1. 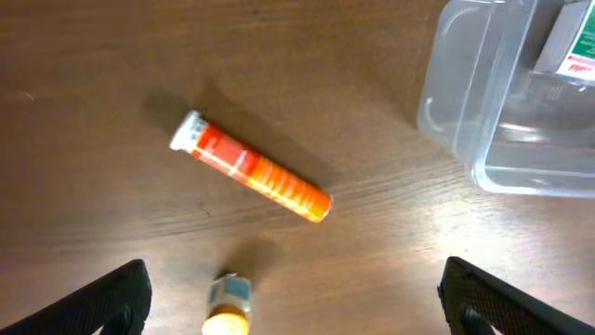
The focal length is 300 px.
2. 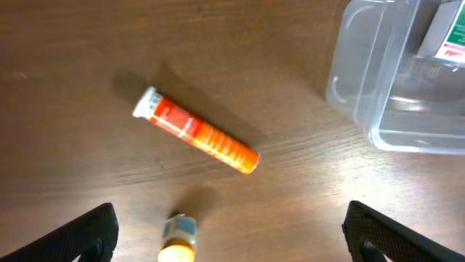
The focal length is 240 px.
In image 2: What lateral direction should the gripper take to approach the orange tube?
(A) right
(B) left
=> B
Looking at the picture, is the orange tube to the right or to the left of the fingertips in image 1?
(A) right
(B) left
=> B
